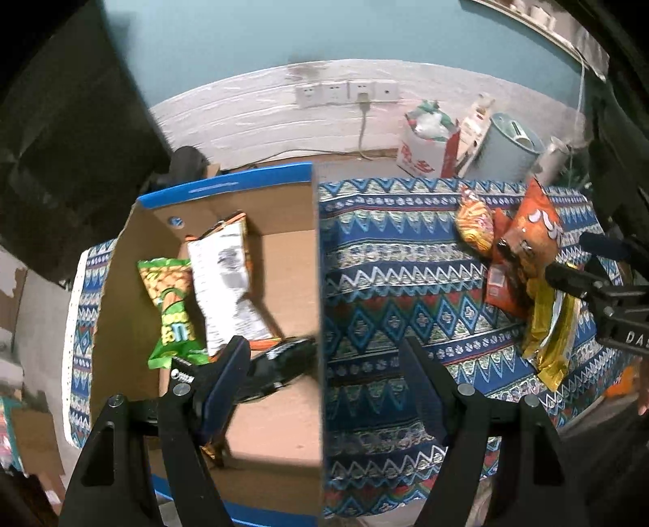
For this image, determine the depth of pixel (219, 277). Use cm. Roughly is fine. 23
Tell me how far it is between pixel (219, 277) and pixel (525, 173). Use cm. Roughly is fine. 106
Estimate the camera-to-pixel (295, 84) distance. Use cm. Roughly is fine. 62
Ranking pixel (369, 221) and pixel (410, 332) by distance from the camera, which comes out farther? pixel (369, 221)
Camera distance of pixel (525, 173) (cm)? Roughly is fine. 67
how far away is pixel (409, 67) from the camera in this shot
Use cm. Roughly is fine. 55
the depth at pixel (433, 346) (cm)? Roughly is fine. 25
